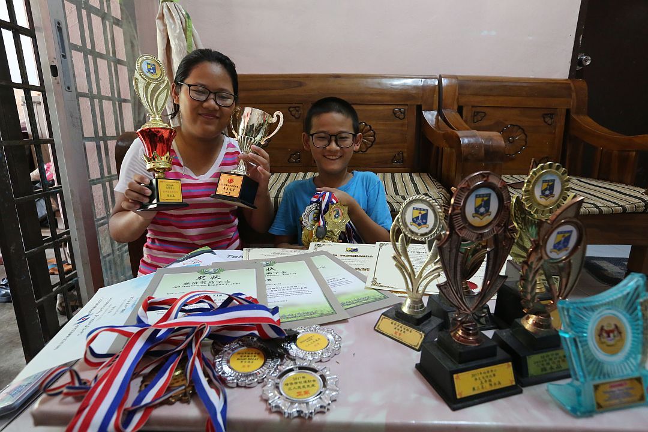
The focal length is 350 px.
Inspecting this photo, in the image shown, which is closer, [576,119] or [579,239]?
[579,239]

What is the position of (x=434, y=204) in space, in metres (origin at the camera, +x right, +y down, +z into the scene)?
(0.15, -0.02, 0.49)

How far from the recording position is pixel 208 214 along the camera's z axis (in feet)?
3.60

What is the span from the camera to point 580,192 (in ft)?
4.75

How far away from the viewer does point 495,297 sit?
64 centimetres

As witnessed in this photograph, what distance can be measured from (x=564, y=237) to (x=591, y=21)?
10.1 feet

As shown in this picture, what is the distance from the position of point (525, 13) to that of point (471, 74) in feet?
1.48

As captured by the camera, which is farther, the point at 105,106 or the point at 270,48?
the point at 270,48

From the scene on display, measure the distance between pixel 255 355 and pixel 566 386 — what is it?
39 cm

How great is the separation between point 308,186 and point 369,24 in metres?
1.41

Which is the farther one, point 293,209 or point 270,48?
point 270,48

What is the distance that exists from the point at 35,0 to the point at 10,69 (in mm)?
297

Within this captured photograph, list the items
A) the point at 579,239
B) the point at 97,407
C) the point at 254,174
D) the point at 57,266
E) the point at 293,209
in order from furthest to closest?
1. the point at 57,266
2. the point at 293,209
3. the point at 254,174
4. the point at 579,239
5. the point at 97,407

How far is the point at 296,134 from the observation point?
1.91 m

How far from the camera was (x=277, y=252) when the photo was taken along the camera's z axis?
2.91ft

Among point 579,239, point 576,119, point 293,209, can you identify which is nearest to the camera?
point 579,239

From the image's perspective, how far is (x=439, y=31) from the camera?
2.12 m

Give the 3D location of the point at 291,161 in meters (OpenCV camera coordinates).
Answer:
(-0.18, -0.30, 1.93)

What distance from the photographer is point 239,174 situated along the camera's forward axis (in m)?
0.97

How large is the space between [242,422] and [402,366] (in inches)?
8.5

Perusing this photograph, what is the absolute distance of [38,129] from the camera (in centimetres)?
141

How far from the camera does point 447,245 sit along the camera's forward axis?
44 cm

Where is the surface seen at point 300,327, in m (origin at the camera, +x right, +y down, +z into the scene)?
(-0.04, 0.17, 0.54)
